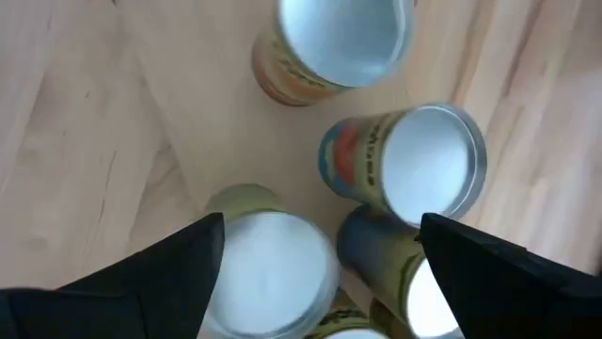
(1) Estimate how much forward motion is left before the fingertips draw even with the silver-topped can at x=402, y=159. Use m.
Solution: 0.057m more.
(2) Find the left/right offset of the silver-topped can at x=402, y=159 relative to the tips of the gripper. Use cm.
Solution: Should be 4.4cm to the right.
